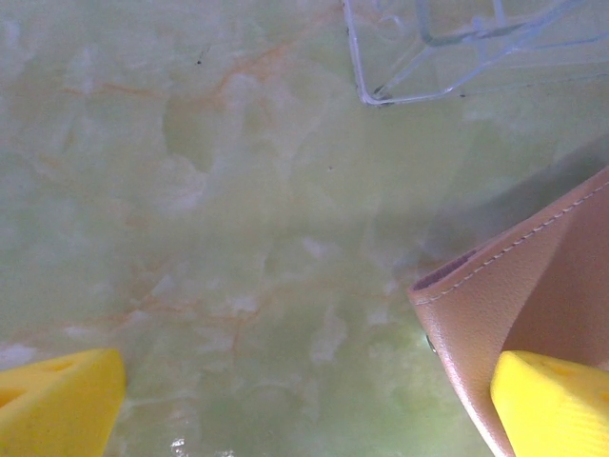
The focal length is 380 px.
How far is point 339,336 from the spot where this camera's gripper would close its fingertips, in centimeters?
0.9

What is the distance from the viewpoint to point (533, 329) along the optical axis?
3.60 inches

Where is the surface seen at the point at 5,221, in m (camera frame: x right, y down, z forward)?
(-0.076, -0.002, 0.094)

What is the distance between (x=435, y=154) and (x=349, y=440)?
0.08 metres

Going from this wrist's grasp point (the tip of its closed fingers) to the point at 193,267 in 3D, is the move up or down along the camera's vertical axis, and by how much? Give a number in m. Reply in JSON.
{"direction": "up", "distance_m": 0.020}

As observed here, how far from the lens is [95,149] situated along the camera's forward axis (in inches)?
3.77

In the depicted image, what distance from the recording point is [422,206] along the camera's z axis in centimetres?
10.0

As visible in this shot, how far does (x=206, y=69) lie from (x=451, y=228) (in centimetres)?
7.8

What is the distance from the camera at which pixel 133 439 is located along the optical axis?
0.313ft

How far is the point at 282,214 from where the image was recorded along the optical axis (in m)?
0.10

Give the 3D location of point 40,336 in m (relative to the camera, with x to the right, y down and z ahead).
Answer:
(-0.067, 0.028, 0.094)

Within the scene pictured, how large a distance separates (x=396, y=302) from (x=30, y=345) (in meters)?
0.10

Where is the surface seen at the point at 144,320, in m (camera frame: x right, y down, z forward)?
(-0.041, 0.024, 0.096)

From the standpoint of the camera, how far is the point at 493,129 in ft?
0.33

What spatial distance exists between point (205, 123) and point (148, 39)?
2.6 cm

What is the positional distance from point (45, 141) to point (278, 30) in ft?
0.22

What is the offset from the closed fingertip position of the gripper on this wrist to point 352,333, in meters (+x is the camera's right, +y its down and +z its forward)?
(0.012, -0.002, 0.003)

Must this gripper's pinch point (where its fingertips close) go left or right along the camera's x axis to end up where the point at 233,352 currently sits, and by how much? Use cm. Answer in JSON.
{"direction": "left", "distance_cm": 2.0}

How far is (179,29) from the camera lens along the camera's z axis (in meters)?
0.10

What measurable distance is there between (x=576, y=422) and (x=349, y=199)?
65 millimetres

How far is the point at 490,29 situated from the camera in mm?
102

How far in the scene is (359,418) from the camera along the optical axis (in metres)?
0.10
